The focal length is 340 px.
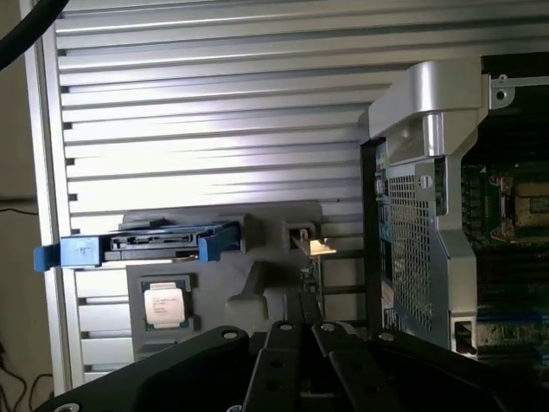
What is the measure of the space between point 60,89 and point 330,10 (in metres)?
0.310

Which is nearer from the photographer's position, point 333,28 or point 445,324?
point 445,324

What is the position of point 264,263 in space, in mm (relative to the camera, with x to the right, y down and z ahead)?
(-11, 63, 373)

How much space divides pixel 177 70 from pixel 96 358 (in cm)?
34.2

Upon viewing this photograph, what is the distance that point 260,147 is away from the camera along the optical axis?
374 millimetres

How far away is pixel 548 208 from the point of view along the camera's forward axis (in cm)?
34.4

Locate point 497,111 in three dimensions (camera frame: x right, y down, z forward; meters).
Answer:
(0.133, -0.057, 0.202)

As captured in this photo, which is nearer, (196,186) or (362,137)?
(362,137)

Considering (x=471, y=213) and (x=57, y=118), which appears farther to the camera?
(x=57, y=118)

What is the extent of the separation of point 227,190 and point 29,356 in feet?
4.667

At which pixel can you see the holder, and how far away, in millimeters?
[257, 228], 373 millimeters

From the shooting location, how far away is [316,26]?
36.2 cm

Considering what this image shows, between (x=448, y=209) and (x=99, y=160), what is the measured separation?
352 mm

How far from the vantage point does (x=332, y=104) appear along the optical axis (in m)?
0.367

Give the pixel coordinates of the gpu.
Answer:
(310, 267)

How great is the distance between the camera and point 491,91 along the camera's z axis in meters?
0.197

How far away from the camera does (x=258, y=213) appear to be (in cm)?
37.3

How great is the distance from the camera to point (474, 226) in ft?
1.134

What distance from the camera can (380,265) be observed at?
35.2cm
